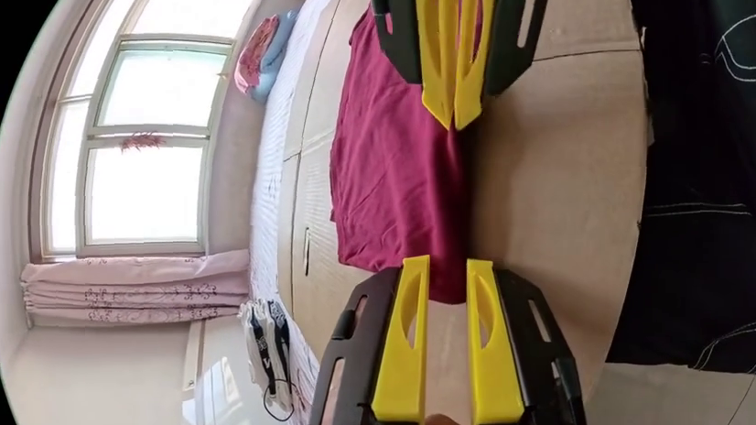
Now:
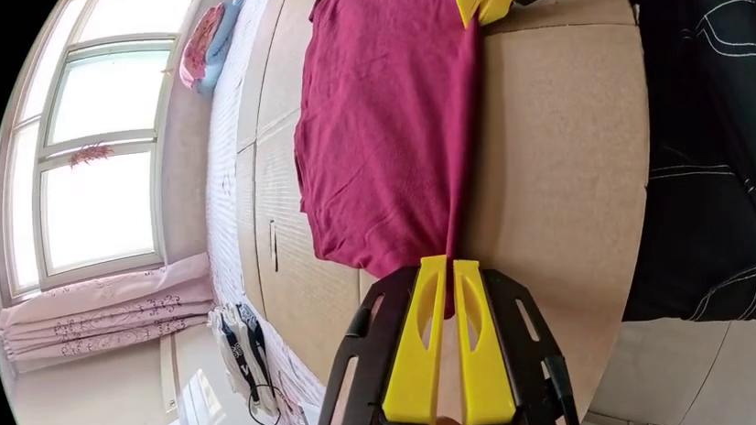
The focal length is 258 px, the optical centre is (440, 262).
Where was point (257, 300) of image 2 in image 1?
[287, 300]
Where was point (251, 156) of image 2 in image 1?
[295, 165]
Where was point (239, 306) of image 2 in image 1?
[270, 303]
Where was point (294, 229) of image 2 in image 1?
[324, 238]
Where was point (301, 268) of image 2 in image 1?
[327, 275]
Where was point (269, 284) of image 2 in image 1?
[299, 286]
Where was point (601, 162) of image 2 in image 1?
[594, 190]
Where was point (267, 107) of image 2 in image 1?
[312, 121]
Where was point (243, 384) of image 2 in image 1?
[263, 376]
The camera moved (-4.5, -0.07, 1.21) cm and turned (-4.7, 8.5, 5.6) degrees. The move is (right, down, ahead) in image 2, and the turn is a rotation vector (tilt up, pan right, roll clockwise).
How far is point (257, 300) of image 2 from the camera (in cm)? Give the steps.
Same point in image 1: (287, 300)
Lens distortion: too large to triangulate
Estimated depth ≈ 95.4 cm
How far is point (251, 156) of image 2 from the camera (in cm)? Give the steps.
Same point in image 1: (295, 165)
Lens distortion: too large to triangulate
Estimated depth ≈ 76.0 cm
